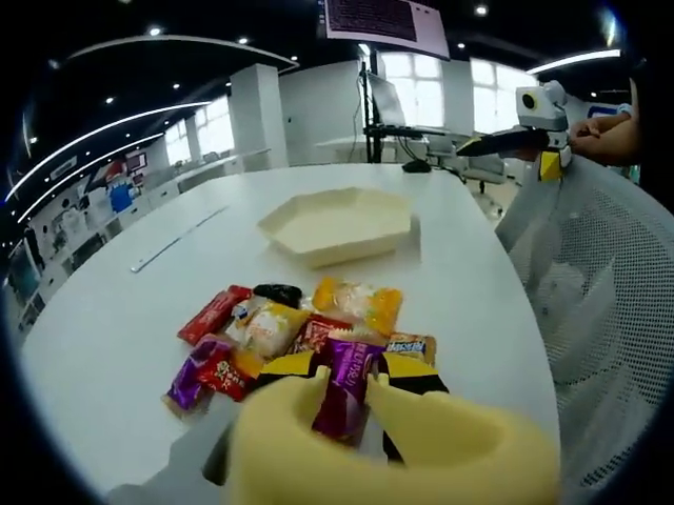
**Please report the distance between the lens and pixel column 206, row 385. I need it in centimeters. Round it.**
Depth: 11 cm.

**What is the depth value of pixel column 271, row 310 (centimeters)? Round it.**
Depth: 16 cm.

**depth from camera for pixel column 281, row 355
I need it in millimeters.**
The camera is 136 mm from pixel column 281, row 355.

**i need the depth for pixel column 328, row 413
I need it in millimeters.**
I'd say 99 mm.

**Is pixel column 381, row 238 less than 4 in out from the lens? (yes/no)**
no

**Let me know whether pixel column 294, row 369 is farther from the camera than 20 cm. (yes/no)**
no

